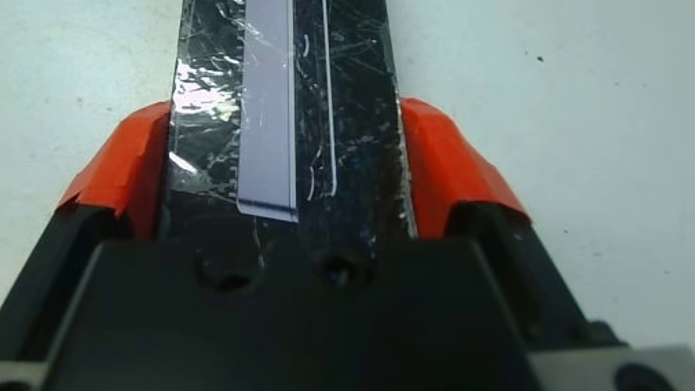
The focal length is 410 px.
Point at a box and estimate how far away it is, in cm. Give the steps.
Position in the image: (286, 143)
Endpoints: (176, 71), (394, 79)
Size in the image = sqrt((394 - 176)^2 + (79 - 71)^2) = 218 px
Physical size: about 5.5 cm
Depth = focal length * physical size / size in the image = 410 * 5.5 / 218 = 10.3 cm
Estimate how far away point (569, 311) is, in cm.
6.2
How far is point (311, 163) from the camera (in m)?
0.10
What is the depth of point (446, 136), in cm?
9.7
